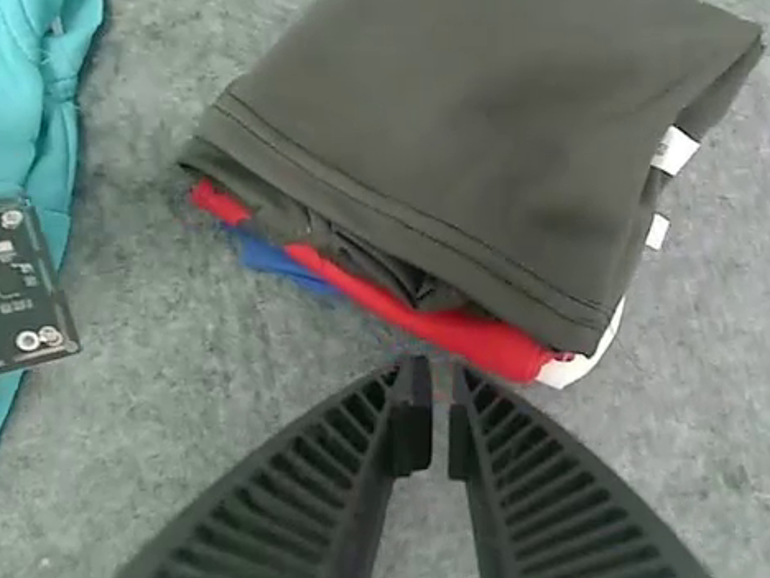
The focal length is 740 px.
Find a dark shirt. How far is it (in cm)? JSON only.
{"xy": [482, 94], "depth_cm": 26.3}
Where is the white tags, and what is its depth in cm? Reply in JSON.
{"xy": [672, 155], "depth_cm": 26.4}
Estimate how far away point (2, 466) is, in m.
0.260
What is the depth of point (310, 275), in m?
0.290
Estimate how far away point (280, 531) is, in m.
0.089
